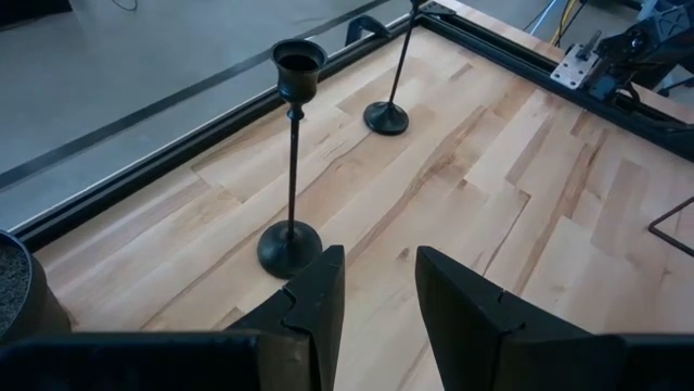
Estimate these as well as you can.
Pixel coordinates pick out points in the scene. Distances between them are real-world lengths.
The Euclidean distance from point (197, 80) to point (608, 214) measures 189.2 cm.
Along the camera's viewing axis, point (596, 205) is 48.7 cm out.
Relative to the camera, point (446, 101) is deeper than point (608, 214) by 10.3 cm.
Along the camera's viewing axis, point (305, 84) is 20.7 cm out.
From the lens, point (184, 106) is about 170.4 cm away.
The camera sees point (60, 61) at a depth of 176.6 cm.
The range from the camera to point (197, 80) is 183.2 cm.
